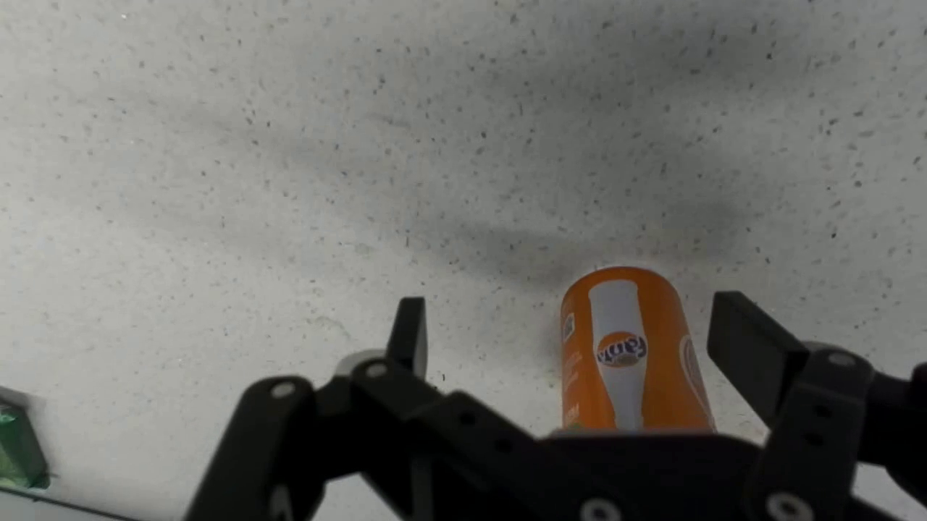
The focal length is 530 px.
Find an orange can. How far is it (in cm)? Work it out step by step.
Pixel: (632, 377)
Edge pixels: (563, 350), (693, 348)
Size in the image = sqrt((693 - 563)**2 + (350 - 348)**2) = 130 px
Physical size ~ 5.0 cm
Distance = focal length * physical size / size in the image = 530 * 5.0 / 130 = 20.4 cm
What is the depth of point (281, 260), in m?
0.264
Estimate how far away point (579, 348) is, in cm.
21.1
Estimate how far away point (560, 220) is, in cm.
22.8
